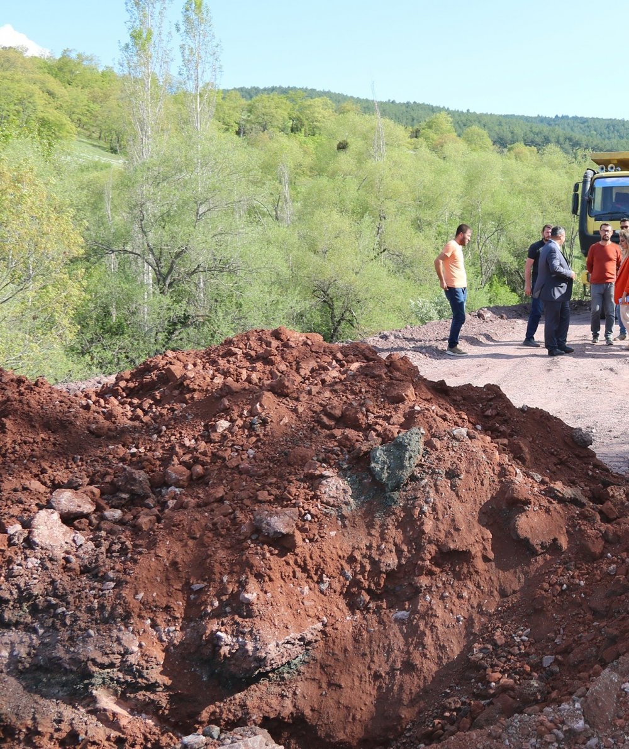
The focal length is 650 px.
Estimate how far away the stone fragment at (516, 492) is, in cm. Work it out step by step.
Opposite edges: (497, 495), (531, 496)
Actual span ~ 21.2 cm
Span in the image = sqrt((531 - 497)**2 + (496 - 495)**2) = 34 px
Depth = focal length * actual span / span in the image = 650 * 21.2 / 34 = 405.3 cm
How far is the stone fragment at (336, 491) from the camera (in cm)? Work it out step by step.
Opposite edges: (316, 492), (351, 492)
Actual span ~ 21.8 cm
Span in the image = 351 - 316 = 35 px
Depth = focal length * actual span / span in the image = 650 * 21.8 / 35 = 404.9 cm
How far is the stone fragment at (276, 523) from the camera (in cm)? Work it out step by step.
Opposite edges: (253, 522), (298, 519)
Actual span ~ 25.8 cm
Span in the image = sqrt((298 - 253)**2 + (522 - 519)**2) = 45 px
Depth = focal length * actual span / span in the image = 650 * 25.8 / 45 = 372.7 cm
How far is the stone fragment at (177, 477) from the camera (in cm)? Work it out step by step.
Opposite edges: (164, 475), (190, 475)
Actual span ~ 17.6 cm
Span in the image = 190 - 164 = 26 px
Depth = focal length * actual span / span in the image = 650 * 17.6 / 26 = 440.0 cm
